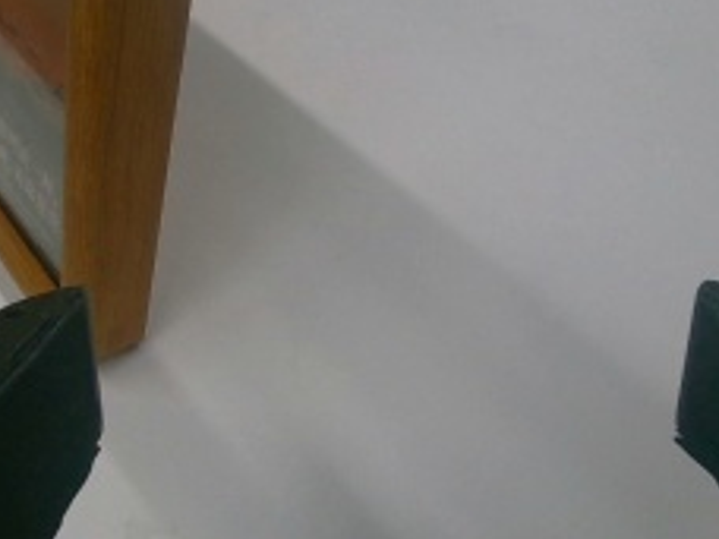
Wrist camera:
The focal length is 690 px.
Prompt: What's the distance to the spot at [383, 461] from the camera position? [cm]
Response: It's about 17.8 centimetres away.

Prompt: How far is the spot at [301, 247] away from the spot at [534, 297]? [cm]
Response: Just about 7.2 centimetres.

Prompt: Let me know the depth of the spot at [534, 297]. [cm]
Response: Somewhere near 20.2 centimetres.

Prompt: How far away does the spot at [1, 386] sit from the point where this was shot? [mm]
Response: Maybe 68 millimetres.

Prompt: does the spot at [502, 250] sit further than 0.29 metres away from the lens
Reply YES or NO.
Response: NO.

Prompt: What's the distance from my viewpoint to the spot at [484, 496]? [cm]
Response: The camera is 17.3 centimetres from the spot at [484, 496].

